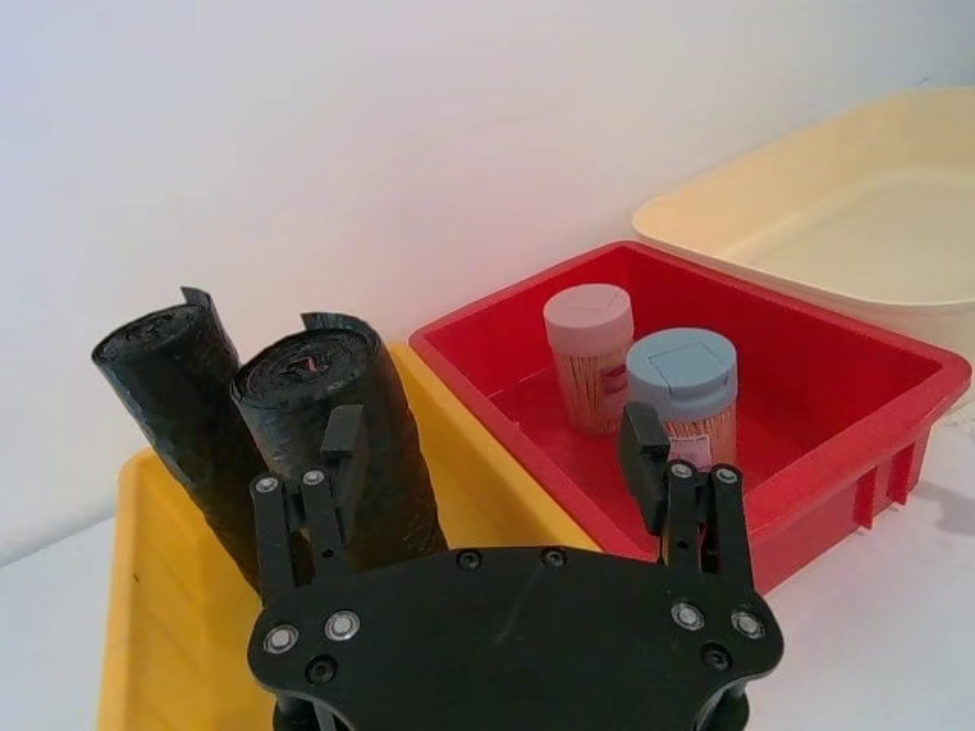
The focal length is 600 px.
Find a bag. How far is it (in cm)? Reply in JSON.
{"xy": [328, 373], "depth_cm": 17.8}
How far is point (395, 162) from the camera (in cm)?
42.1
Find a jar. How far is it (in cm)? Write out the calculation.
Location: (587, 358)
Edge pixels: (588, 284), (588, 433)
Size in pixels = 433 − 284 = 149 px
True size ≈ 9.0 cm
Distance = focal length × true size / size in pixels = 600 × 9.0 / 149 = 36.2 cm
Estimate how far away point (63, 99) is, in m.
0.327
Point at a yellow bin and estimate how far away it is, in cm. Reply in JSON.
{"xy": [145, 611], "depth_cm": 25.5}
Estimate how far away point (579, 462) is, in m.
0.353
